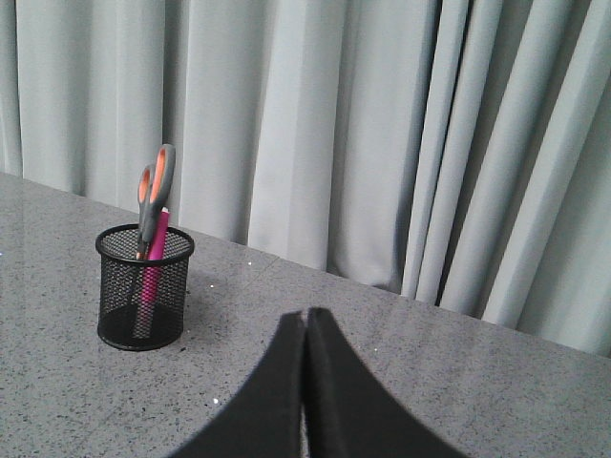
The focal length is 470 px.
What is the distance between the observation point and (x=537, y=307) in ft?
2.171

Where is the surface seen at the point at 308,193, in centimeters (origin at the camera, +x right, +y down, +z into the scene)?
(0.0, -3.7, 67.2)

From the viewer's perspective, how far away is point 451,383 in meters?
0.491

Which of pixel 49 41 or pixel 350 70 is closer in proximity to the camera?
pixel 350 70

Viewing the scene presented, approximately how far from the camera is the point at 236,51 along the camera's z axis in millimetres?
659

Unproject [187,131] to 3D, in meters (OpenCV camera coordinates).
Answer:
(-0.180, -0.130, 0.695)

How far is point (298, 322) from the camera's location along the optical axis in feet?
0.340

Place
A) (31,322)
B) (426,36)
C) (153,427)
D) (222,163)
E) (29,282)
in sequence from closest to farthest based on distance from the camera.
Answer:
(153,427) → (31,322) → (29,282) → (426,36) → (222,163)

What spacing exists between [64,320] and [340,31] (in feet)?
1.555

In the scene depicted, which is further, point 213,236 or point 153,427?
point 213,236

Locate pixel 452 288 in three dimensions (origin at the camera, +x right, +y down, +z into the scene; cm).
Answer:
(20.7, 10.1, 67.9)

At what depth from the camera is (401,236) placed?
69.8 cm

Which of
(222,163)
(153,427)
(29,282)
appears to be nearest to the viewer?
(153,427)

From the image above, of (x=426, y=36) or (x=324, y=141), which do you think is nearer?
(x=426, y=36)

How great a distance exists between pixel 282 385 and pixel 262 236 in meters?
0.644

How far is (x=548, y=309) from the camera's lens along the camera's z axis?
654 millimetres

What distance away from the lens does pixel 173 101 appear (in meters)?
0.723

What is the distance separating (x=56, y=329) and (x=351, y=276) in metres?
0.421

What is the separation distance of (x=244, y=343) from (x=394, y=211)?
304 millimetres

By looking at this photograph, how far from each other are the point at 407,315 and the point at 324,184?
0.215 m

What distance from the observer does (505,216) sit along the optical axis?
645mm

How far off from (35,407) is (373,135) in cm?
50.2

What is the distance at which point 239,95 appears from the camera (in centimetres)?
68.3
